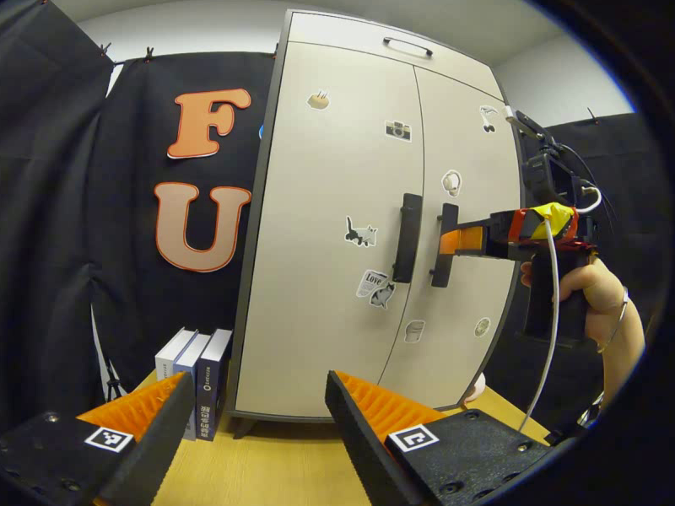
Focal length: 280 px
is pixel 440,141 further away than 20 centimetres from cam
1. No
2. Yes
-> 2
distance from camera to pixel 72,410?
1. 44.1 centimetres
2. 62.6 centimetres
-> 1
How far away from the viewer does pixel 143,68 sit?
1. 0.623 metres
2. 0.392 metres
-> 1
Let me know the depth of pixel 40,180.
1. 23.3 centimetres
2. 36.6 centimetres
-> 2
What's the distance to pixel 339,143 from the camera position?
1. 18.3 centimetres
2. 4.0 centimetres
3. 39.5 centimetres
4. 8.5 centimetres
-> 3
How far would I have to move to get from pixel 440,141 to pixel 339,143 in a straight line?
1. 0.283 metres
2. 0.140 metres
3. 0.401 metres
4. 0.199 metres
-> 4
